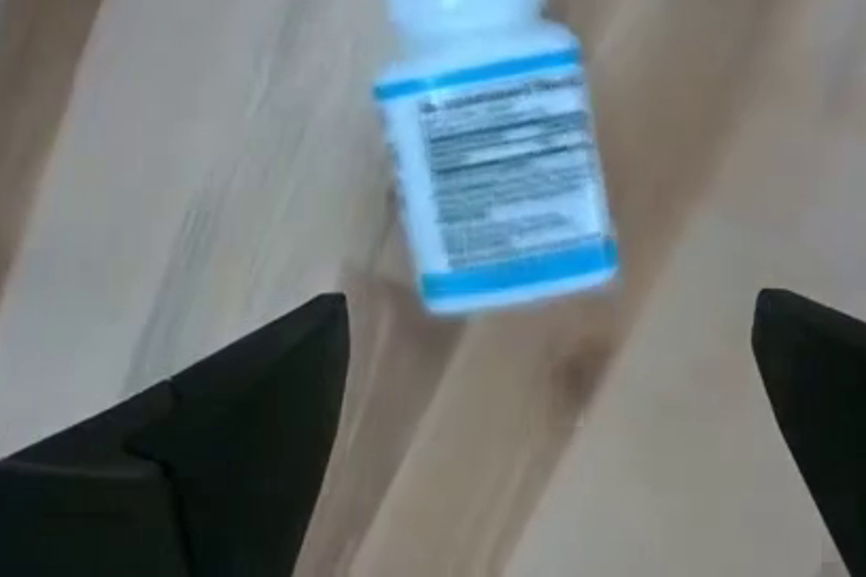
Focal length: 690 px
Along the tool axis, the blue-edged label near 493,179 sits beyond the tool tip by 5.3 centimeters.
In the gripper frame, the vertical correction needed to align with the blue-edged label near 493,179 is 0.7 centimeters up.
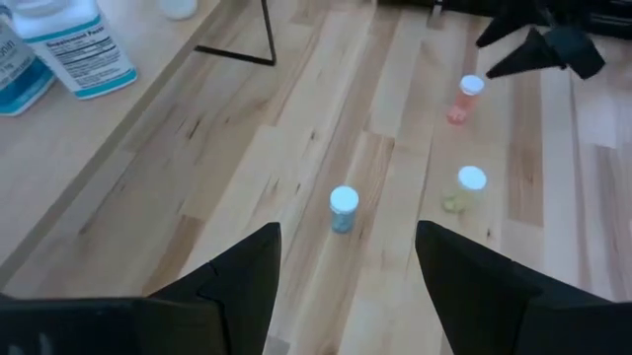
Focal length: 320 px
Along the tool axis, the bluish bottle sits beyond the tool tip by 17.3 centimeters.
